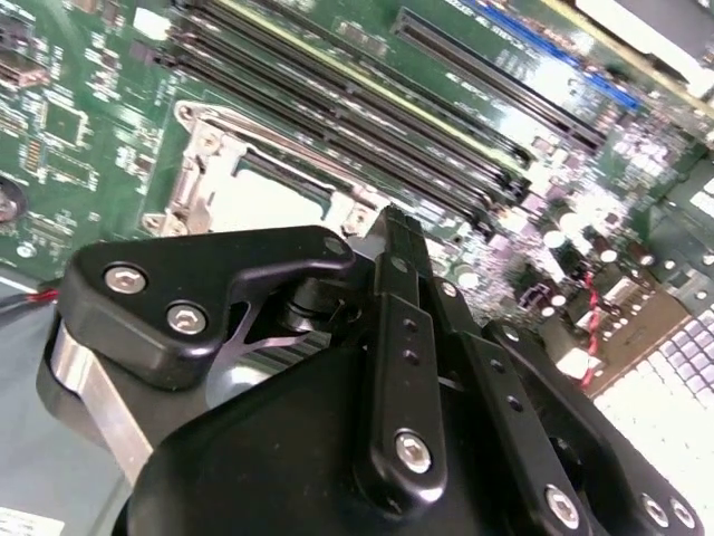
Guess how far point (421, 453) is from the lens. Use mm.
~65 millimetres
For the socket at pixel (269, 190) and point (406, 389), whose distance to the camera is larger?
The socket at pixel (269, 190)
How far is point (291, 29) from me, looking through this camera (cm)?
~15.6 centimetres
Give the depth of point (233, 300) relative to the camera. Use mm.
~91 millimetres
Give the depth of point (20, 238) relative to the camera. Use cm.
~21.1 centimetres
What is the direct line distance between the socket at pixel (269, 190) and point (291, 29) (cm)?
~6.0 centimetres
